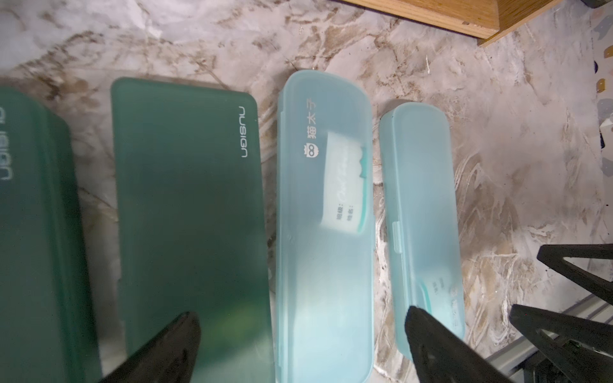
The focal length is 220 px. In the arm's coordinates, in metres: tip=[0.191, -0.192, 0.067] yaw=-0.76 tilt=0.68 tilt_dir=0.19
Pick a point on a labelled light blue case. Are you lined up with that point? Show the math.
Labelled light blue case: pixel (324, 170)
Going straight down, the gripper lands at: (272, 288)
Gap right in the picture ≈ 0.034 m
Gap up in the picture ≈ 0.071 m
Picture right, in the arm's axes = (cos(yaw), sin(yaw)) = (cos(-0.76), sin(-0.76)) = (0.725, -0.689)
Picture up, in the arm's axes = (-sin(yaw), cos(yaw)) = (0.689, 0.725)
Move = gap right × picture right + gap up × picture up = 0.034 × (0.725, -0.689) + 0.071 × (0.689, 0.725) = (0.074, 0.028) m
New position = tip + move = (0.191, -0.192) + (0.074, 0.028) = (0.265, -0.164) m
Length of the move = √(0.074² + 0.028²) = 0.079 m
Lined up (within 0.02 m)? 0.079 ≥ 0.02, so no
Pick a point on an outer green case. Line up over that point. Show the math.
Outer green case: pixel (190, 198)
Going straight down, the gripper lands at: (272, 288)
Gap right in the picture ≈ -0.047 m
Gap up in the picture ≈ 0.051 m
Picture right, in the arm's axes = (cos(yaw), sin(yaw)) = (cos(-0.76), sin(-0.76)) = (0.725, -0.689)
Picture up, in the arm's axes = (-sin(yaw), cos(yaw)) = (0.689, 0.725)
Move = gap right × picture right + gap up × picture up = -0.047 × (0.725, -0.689) + 0.051 × (0.689, 0.725) = (0.001, 0.069) m
New position = tip + move = (0.191, -0.192) + (0.001, 0.069) = (0.192, -0.123) m
Length of the move = √(0.001² + 0.069²) = 0.069 m
Already lined up (within 0.02 m)? 0.069 ≥ 0.02, so no
